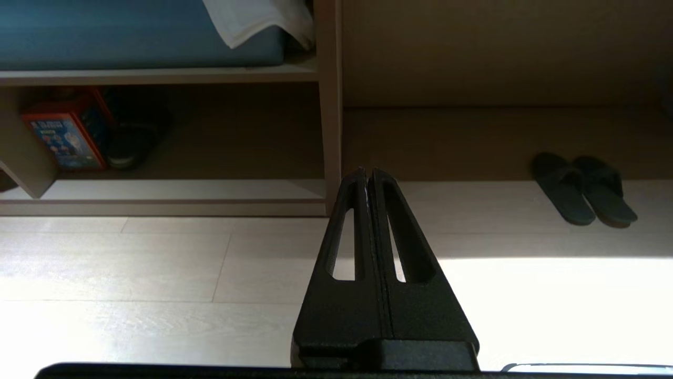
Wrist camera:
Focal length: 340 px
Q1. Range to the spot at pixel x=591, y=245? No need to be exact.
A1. 87 centimeters

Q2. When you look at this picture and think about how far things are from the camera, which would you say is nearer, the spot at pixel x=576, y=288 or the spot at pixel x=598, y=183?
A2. The spot at pixel x=576, y=288

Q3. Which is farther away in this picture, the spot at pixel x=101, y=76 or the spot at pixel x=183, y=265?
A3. The spot at pixel x=183, y=265

